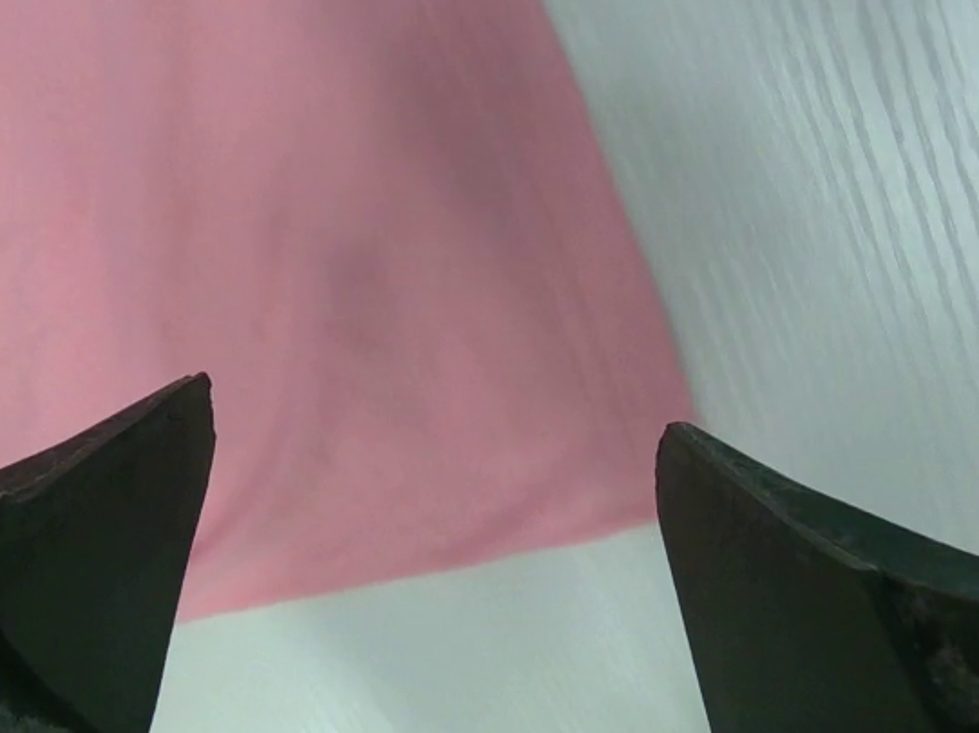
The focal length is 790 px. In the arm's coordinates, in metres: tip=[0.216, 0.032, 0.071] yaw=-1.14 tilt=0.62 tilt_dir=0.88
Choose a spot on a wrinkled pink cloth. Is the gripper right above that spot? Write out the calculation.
Wrinkled pink cloth: pixel (98, 152)
Going straight down, the gripper lands at: (496, 340)
Gap right in the image ≈ -0.112 m
Gap up in the image ≈ 0.045 m
Image right, in the arm's axes = (cos(yaw), sin(yaw)) = (cos(-1.14), sin(-1.14)) = (0.418, -0.909)
Image up, in the arm's axes = (-sin(yaw), cos(yaw)) = (0.909, 0.418)
Move = gap right * image right + gap up * image up = -0.112 * (0.418, -0.909) + 0.045 * (0.909, 0.418) = (-0.006, 0.121) m
Target = tip + move = (0.216, 0.032) + (-0.006, 0.121) = (0.210, 0.153) m
Length of the move = sqrt((-0.006)^2 + 0.121^2) = 0.121 m
Lined up (within 0.02 m)? 0.121 >= 0.02, so no
